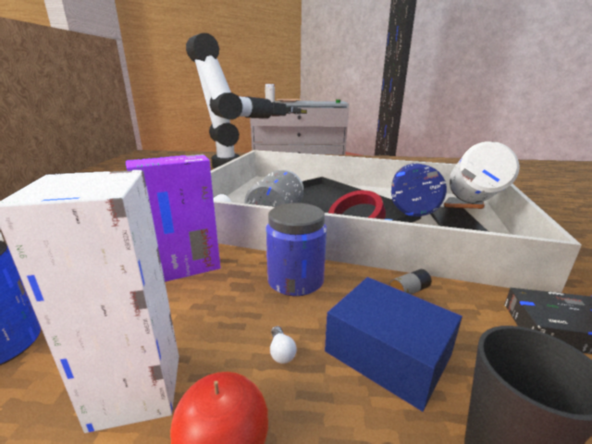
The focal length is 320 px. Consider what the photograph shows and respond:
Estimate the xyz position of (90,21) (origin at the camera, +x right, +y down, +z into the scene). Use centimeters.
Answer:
(-141.0, -137.2, 218.3)

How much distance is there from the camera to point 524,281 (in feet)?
1.389

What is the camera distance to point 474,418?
0.219 m

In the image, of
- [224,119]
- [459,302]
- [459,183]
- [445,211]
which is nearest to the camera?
[459,302]

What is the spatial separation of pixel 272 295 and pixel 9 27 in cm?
88.4

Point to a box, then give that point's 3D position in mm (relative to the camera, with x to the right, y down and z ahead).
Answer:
(181, 213), at (-148, -11, 412)

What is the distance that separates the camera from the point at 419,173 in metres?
0.535

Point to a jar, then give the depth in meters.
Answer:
[276, 190], 0.547 meters

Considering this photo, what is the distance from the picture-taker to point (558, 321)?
33.3cm

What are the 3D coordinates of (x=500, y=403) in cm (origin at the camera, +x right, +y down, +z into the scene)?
(12.3, 10.9, 19.1)

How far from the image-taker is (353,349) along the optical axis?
299 millimetres

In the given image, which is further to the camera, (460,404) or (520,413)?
(460,404)

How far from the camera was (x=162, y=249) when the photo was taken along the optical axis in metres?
0.418

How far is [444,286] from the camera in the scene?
1.425 feet

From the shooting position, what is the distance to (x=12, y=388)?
28.7 cm

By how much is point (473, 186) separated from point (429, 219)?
126 millimetres

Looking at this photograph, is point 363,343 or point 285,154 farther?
point 285,154

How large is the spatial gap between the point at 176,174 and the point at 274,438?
0.980 ft

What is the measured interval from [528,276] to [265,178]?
0.422 metres
